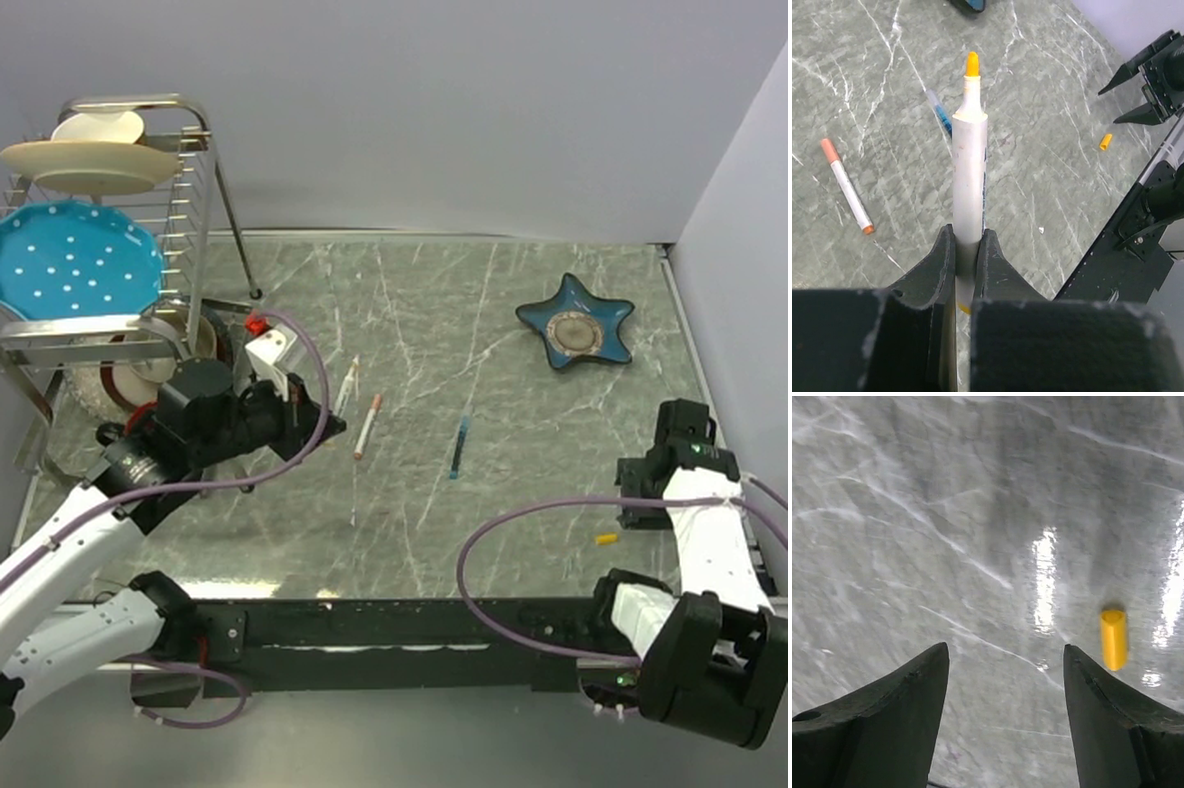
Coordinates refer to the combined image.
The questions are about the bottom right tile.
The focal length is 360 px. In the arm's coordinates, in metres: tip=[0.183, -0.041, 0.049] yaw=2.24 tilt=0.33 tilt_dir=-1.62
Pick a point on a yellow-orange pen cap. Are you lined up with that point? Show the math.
Yellow-orange pen cap: at (1113, 638)
Spot straight below the gripper: (1028, 597)
Offset right in the picture: about 0.044 m
Offset up in the picture: about -0.008 m
Picture right, in the arm's axes = (cos(yaw), sin(yaw)) = (cos(2.24), sin(2.24)) = (-0.620, 0.784)
Picture up, in the arm's axes = (-sin(yaw), cos(yaw)) = (-0.784, -0.620)
Move = offset right * picture right + offset up * picture up = 0.044 * (-0.620, 0.784) + (-0.008) * (-0.784, -0.620) = (-0.021, 0.039) m
Target = tip + move = (0.183, -0.041) + (-0.021, 0.039) = (0.162, -0.002) m
Length of the move = sqrt((-0.021)^2 + 0.039^2) = 0.044 m
Lined up (within 0.02 m)? 0.044 >= 0.02, so no
